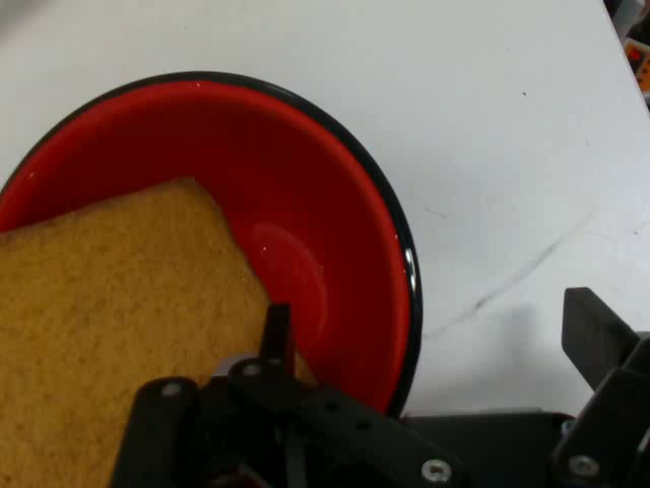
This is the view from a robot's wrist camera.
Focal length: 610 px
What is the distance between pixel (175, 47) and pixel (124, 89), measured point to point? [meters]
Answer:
0.08
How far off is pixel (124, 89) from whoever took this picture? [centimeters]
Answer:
22
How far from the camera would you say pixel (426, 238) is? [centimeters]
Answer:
27
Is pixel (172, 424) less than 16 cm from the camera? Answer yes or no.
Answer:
Yes
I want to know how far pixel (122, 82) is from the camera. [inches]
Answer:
11
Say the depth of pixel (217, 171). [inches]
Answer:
10
